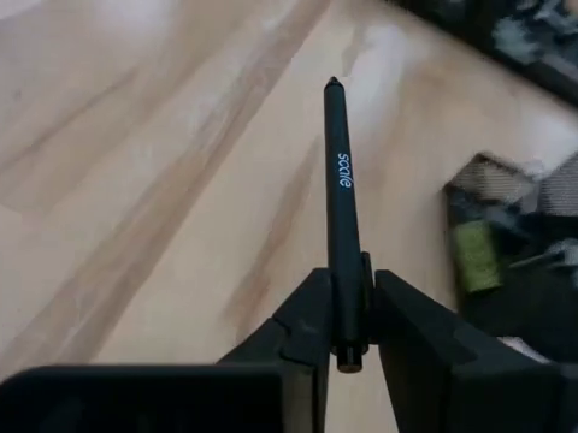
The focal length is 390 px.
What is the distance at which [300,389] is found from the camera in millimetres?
46

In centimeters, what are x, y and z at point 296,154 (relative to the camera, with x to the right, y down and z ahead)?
(0.5, -3.8, 24.1)

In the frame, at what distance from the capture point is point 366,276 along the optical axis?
0.103m

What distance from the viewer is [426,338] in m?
0.065

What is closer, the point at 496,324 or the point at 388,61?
the point at 496,324

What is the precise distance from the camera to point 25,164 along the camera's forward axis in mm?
174

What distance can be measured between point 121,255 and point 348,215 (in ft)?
0.332

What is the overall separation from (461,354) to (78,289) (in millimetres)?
140

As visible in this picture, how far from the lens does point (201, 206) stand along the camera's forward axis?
193mm

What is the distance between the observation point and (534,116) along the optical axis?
428 mm

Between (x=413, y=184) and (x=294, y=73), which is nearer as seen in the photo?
(x=413, y=184)

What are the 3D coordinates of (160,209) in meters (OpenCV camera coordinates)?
(-0.059, -0.003, 0.184)

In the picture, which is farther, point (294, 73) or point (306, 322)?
point (294, 73)

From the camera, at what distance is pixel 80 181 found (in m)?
0.178

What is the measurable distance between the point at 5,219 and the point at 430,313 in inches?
6.37

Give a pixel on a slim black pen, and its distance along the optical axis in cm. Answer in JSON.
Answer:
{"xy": [338, 181], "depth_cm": 12.4}

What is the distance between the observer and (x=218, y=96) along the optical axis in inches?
9.72
